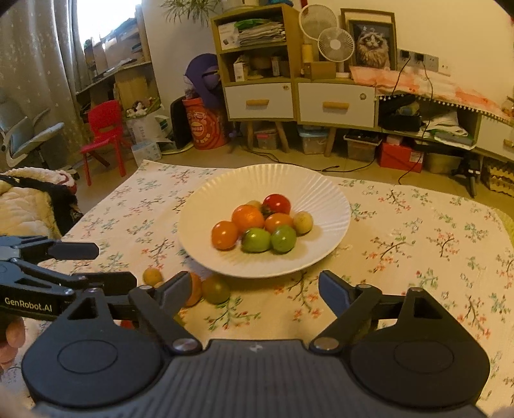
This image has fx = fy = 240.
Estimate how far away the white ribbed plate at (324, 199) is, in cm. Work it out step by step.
Actual span ~ 20.1 cm
Edges: (177, 234), (350, 208)
Apparent span = sqrt((350 - 177)**2 + (234 - 208)**2) = 175 px
Depth = focal length * actual span / apparent span = 240 * 20.1 / 175 = 27.6 cm
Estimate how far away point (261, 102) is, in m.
1.079
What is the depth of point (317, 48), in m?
0.942
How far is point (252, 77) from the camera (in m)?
1.067
